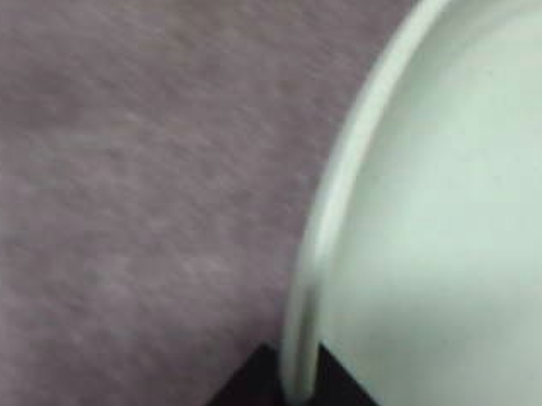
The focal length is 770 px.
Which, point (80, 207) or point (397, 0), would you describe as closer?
point (80, 207)

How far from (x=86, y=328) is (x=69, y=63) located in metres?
0.058

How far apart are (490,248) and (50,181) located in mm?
97

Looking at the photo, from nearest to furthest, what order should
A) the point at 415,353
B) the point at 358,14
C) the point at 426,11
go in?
the point at 426,11
the point at 415,353
the point at 358,14

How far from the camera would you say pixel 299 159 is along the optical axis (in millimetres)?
185

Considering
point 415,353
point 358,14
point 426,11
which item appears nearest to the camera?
point 426,11

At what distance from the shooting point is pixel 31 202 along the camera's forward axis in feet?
0.547

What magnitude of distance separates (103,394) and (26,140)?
57 millimetres

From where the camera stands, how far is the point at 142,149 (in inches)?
6.87

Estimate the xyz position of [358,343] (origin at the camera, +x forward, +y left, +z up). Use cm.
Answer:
(15.0, -1.7, -2.7)

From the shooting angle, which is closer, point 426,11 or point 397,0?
point 426,11

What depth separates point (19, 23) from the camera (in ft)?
0.554

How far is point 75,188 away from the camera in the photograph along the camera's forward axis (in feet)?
0.557

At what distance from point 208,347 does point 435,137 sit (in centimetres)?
6.9

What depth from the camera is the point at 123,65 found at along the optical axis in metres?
0.175

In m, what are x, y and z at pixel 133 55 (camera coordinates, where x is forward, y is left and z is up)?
(0.176, 0.031, 0.034)

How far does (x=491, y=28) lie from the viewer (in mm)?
156

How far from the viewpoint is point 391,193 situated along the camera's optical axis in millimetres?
151

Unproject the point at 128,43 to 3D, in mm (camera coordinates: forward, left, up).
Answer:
(175, 32, 36)

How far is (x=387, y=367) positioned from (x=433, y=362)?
1.4 centimetres

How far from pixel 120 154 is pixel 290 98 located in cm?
4.3

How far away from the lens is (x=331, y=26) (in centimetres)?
19.1
